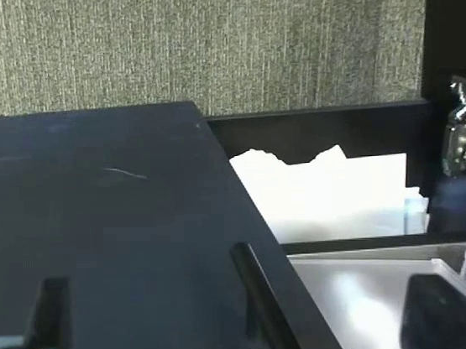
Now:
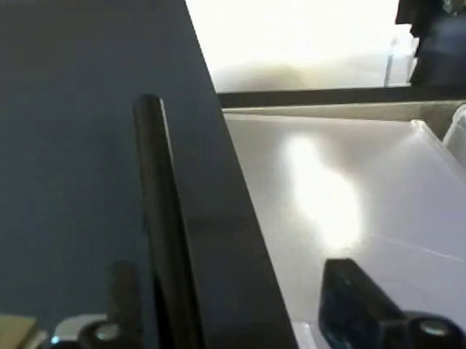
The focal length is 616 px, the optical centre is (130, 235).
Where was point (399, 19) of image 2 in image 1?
[408, 183]
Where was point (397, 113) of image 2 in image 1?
[419, 254]
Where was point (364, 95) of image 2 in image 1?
[391, 241]
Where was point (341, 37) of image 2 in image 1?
[361, 199]
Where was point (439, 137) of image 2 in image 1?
[456, 270]
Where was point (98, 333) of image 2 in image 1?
on the gripper
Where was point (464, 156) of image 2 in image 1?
out of view
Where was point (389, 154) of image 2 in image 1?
hidden
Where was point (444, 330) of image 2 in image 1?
on the gripper
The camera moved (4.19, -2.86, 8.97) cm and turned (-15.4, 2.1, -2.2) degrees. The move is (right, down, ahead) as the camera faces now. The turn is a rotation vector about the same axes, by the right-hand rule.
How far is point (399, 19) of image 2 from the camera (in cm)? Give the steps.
In image 1: (408, 183)
Lens distortion: small
With the camera's turn undone = (408, 183) rotated by (15.4, -2.1, 2.2) degrees = (402, 22)
Parallax in x = 402 − 399 = 3 px, too small to triangulate
Depth by eye ≈ 63.6 cm
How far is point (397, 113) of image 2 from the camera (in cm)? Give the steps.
In image 1: (419, 254)
Lens distortion: small
With the camera's turn undone = (419, 254) rotated by (15.4, -2.1, 2.2) degrees = (401, 98)
Parallax in y = 98 − 113 = -15 px
Pixels from centre = 98 − 235 = -137 px
Depth = (focal length × move down − pixels from centre × move ahead) / parallax = (616 × (-2.86) − (-137) × 8.97) / (-15) = (-1761.76 − (-1228.89)) / (-15) = -532.87 / (-15) = 35.5 cm
